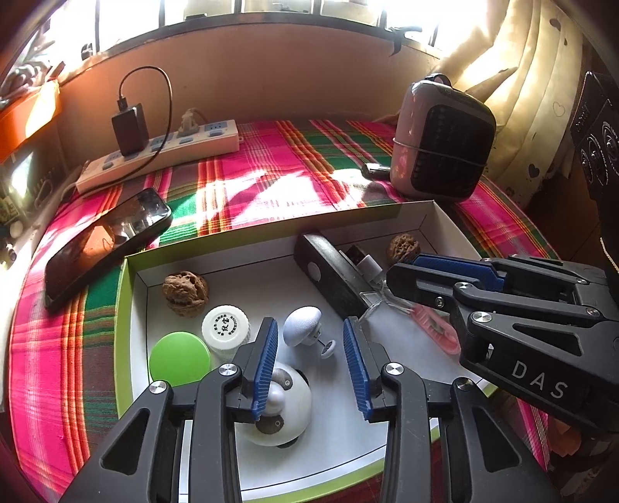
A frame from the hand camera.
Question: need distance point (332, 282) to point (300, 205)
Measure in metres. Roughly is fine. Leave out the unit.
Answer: 0.10

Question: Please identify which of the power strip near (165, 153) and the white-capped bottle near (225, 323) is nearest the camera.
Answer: white-capped bottle

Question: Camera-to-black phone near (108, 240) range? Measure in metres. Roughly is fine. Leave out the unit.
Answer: 0.16

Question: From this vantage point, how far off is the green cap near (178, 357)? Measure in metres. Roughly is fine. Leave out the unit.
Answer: 0.09

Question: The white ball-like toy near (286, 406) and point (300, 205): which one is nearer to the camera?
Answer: white ball-like toy near (286, 406)

